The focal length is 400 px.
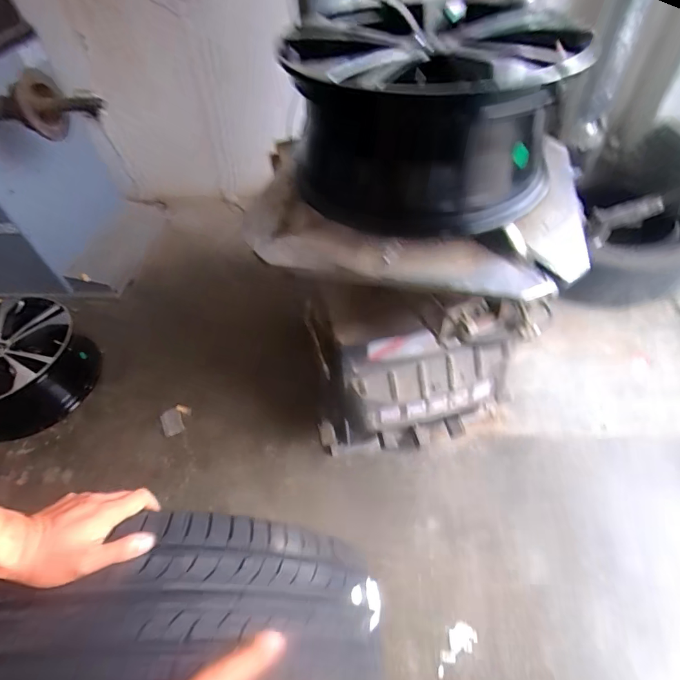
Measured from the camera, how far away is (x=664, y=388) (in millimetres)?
1136

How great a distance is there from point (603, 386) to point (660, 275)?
39.7 centimetres

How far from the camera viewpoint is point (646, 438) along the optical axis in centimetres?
108.7

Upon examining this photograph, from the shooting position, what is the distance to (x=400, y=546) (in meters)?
0.969

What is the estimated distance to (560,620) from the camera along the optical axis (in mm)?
840

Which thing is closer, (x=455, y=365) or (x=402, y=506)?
(x=455, y=365)

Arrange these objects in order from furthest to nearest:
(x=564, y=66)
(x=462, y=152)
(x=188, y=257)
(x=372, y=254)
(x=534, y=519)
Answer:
(x=188, y=257) → (x=534, y=519) → (x=372, y=254) → (x=462, y=152) → (x=564, y=66)

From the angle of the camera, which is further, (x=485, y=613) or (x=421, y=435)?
(x=421, y=435)

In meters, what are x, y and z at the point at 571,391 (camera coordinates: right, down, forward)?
(0.687, 0.155, 1.184)

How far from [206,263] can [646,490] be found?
1.774 meters

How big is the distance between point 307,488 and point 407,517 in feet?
0.880

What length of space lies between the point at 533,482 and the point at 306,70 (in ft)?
3.389

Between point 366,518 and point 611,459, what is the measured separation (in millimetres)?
682

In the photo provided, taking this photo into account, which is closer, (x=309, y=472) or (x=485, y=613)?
(x=485, y=613)

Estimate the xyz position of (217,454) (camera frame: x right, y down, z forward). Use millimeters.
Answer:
(-349, 326, 1147)

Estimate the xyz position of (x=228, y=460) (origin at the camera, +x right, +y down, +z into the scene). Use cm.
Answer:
(-31.2, 34.0, 113.1)

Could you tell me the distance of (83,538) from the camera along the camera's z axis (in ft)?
1.322

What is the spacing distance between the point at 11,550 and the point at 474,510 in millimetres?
924

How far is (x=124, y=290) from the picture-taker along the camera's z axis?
1597mm

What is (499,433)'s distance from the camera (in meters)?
1.118

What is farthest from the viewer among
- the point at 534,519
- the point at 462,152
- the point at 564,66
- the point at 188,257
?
the point at 188,257

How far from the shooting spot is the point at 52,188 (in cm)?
146.4

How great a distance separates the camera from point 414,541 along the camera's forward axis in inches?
38.31
